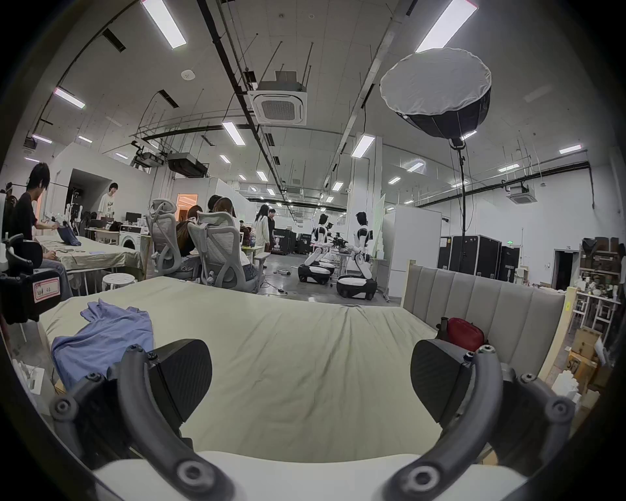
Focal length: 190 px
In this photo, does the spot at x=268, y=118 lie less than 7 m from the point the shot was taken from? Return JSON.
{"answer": true}
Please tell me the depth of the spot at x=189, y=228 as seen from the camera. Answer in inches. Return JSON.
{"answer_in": 49.5}
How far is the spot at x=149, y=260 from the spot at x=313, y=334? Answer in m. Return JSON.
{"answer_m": 2.651}
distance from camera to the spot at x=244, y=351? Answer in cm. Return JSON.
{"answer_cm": 57.4}
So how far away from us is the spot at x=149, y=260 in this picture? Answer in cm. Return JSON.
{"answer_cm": 199.0}
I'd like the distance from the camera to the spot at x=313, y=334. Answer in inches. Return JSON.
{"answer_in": 31.1}
